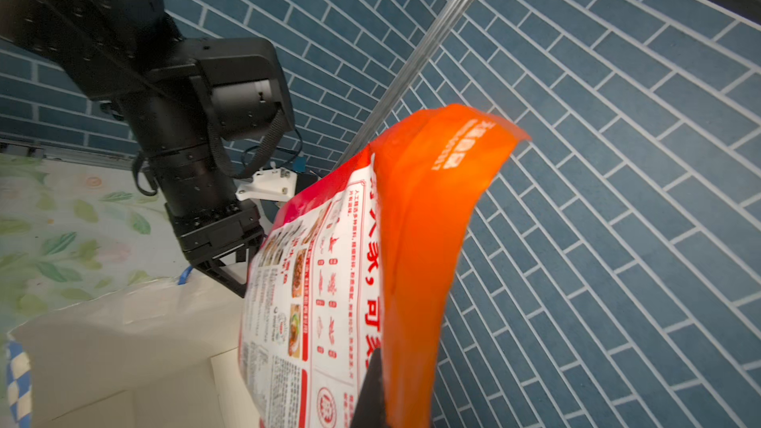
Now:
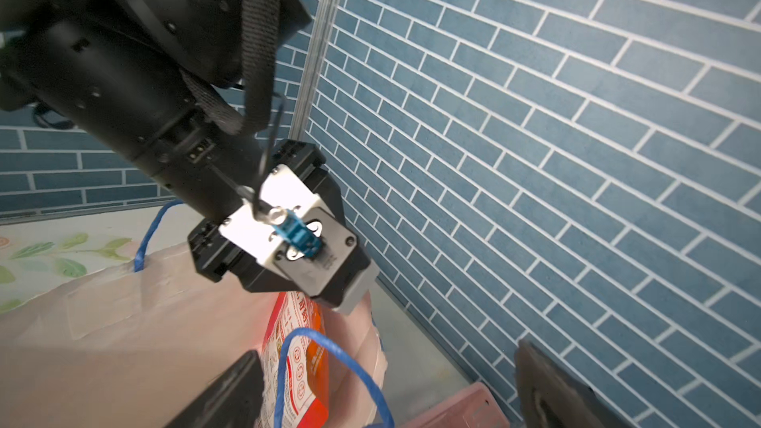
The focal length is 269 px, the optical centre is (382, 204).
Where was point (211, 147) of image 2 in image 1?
moved
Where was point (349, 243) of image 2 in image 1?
moved
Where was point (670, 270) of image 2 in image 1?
out of view
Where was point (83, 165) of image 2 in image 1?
hidden
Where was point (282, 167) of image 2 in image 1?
moved
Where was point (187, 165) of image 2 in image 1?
moved
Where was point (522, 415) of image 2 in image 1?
on the gripper
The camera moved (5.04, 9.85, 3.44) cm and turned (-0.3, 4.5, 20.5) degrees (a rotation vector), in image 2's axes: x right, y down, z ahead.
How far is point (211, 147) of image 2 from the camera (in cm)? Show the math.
Same point in image 1: it moved, so can't triangulate
Depth by eye ≈ 13.9 cm
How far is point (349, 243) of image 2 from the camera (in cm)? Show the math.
Same point in image 1: it moved, so can't triangulate
Depth by eye ≈ 15.2 cm
